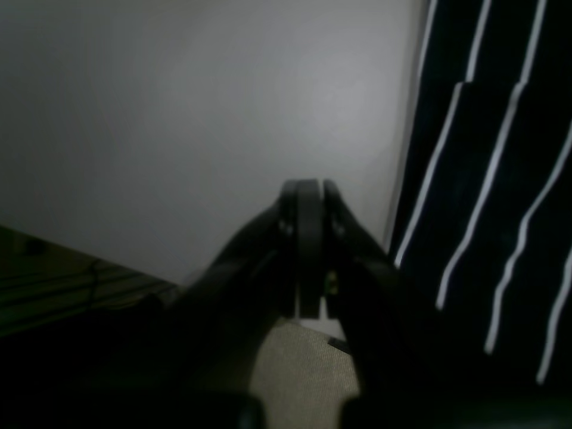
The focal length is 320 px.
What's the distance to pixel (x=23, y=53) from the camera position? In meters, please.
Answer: Roughly 0.281 m from the viewpoint.
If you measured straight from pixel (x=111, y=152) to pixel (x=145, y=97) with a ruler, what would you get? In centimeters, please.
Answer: Straight line: 4.9 cm.
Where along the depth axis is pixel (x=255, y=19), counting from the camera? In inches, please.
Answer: Approximately 8.3 in.
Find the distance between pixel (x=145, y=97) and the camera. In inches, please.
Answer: I'd estimate 9.4 in.
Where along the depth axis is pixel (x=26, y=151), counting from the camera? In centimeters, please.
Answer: It's 27.9 cm away.
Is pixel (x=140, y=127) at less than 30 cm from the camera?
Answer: Yep
